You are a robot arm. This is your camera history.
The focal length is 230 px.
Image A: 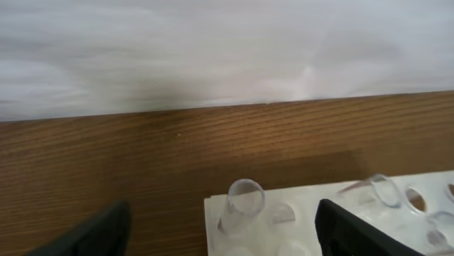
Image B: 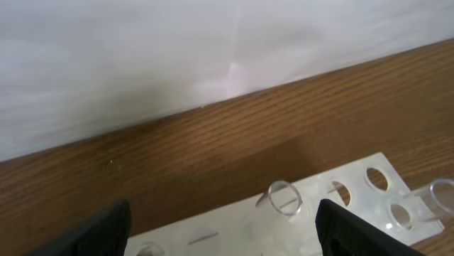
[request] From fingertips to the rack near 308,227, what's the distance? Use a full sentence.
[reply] The Euclidean distance from the gripper fingertips to the rack near 308,227 is 76mm.
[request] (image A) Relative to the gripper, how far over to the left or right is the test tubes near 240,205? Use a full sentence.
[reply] Measured sideways from the fingers, the position of the test tubes near 240,205 is 10mm right.
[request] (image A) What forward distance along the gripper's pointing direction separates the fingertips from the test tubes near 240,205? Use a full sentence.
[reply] Along where the gripper points, the separation between its tips and the test tubes near 240,205 is 37mm.
